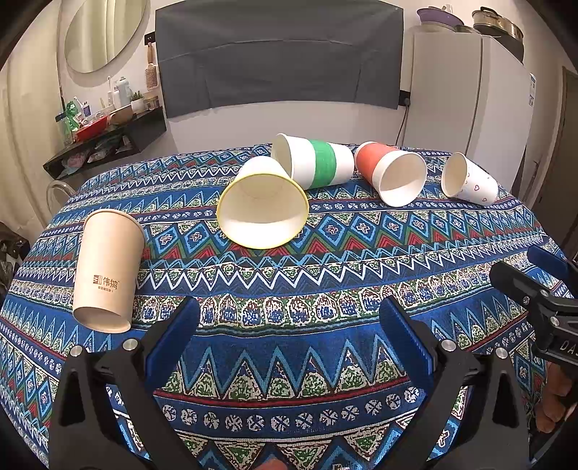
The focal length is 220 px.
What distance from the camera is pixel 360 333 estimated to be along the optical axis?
141 millimetres

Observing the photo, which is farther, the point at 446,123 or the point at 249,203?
the point at 446,123

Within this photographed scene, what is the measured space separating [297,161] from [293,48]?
871 mm

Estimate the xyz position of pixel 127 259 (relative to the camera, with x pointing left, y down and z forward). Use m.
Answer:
(0.127, 0.018, 0.141)

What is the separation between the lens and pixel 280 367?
12.4 centimetres

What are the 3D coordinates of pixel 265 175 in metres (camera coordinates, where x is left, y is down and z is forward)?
(0.018, -0.047, 0.168)

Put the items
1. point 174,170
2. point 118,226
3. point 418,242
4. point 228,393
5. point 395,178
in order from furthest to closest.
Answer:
point 174,170 → point 395,178 → point 418,242 → point 118,226 → point 228,393

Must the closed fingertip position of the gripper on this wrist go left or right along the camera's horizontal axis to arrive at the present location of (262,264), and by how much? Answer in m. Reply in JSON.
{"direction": "left", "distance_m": 0.023}

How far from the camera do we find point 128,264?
0.141 m

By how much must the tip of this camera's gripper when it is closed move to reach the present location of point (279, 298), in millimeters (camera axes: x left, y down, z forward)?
(7, 12, 34)

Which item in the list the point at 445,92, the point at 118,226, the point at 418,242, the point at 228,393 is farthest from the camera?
the point at 445,92

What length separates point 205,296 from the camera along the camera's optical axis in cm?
16.3

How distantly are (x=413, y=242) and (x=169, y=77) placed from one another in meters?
1.112

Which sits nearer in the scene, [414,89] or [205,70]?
[205,70]

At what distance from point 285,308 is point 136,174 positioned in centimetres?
39.1

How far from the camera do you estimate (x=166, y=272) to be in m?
0.179

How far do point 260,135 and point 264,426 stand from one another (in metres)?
1.074

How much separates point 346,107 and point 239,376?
1112 millimetres

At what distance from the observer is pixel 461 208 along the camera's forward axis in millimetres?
261

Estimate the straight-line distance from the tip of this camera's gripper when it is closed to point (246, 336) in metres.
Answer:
0.045

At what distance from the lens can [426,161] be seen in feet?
1.164

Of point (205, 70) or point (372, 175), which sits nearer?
point (372, 175)

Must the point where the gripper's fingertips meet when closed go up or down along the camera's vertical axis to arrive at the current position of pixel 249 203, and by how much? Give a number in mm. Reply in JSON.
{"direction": "up", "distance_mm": 63}

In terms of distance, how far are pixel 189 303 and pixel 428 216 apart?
10.93 inches

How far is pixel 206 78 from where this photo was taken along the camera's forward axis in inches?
29.74

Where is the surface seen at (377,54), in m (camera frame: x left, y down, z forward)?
(-0.419, -0.860, 0.729)

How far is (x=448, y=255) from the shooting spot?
0.191 metres
